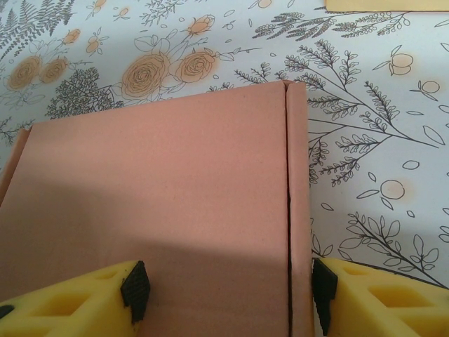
Q: Should the hand be moved left or right to match up with the box located at (161,189)?
A: Pretty sure it's left.
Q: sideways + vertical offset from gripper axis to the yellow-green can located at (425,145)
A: I don't see the yellow-green can anywhere in the frame.
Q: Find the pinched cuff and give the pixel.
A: I don't see any pinched cuff in this image.
